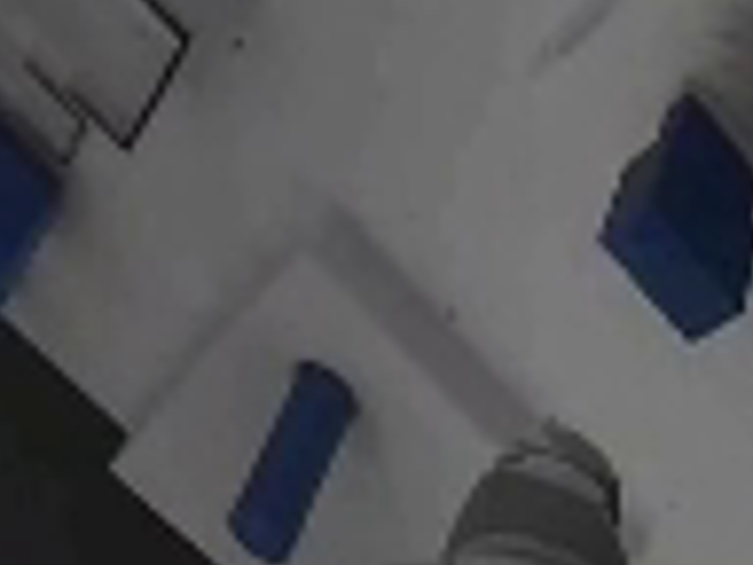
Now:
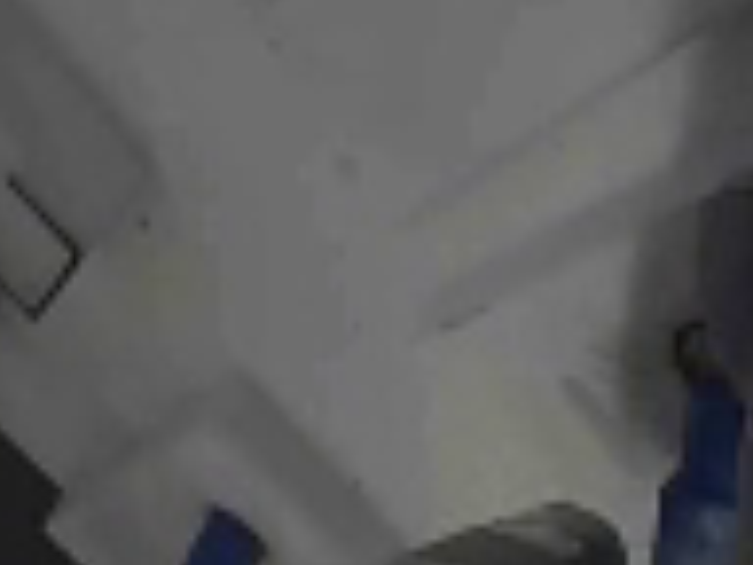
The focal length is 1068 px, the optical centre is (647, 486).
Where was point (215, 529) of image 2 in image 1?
[302, 390]
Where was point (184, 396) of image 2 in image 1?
[268, 256]
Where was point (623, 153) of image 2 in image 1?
out of view
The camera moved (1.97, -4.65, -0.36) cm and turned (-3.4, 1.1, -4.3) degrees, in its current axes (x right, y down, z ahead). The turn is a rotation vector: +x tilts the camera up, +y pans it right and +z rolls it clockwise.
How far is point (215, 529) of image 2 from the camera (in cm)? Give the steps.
Same point in image 1: (302, 390)
Lens distortion: too large to triangulate
Depth by eye ≈ 23.4 cm
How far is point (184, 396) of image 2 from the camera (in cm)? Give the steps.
Same point in image 1: (268, 256)
Lens distortion: too large to triangulate
Depth by eye ≈ 23.6 cm
